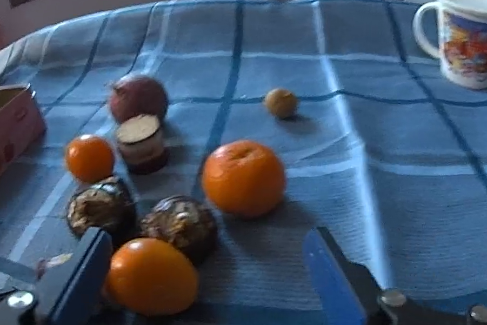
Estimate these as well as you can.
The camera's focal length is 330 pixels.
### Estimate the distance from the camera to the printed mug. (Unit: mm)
231

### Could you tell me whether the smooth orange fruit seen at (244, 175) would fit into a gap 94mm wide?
yes

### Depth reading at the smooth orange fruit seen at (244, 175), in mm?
171

